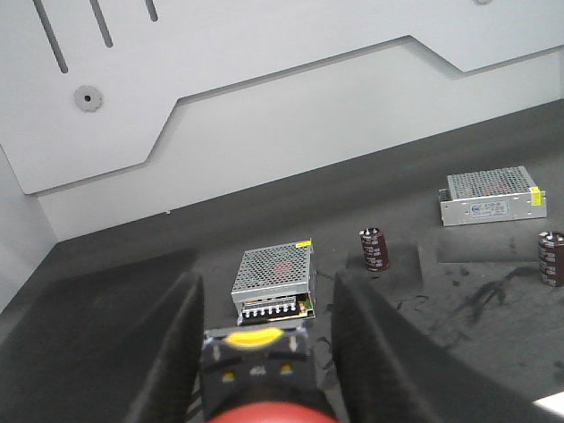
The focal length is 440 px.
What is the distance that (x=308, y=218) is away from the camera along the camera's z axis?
30.94 inches

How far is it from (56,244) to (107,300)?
386 millimetres

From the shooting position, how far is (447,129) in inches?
41.33

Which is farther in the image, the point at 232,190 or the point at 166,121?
the point at 232,190

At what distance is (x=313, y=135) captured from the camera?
998mm

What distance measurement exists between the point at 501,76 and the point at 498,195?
54.1 cm

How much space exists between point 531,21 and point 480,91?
171 millimetres

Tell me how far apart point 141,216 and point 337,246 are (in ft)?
1.740

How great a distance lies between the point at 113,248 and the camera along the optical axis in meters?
0.881

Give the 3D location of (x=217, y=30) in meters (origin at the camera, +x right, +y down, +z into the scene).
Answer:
(-0.127, -0.354, 0.853)

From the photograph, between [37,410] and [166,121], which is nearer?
[37,410]

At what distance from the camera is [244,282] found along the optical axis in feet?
1.825

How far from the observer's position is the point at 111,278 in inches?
29.70

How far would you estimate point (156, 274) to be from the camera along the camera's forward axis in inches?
28.68

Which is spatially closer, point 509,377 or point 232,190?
point 509,377

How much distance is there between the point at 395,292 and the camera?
533 millimetres

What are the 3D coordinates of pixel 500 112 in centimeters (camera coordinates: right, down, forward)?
(51.4, -23.4, 105.6)
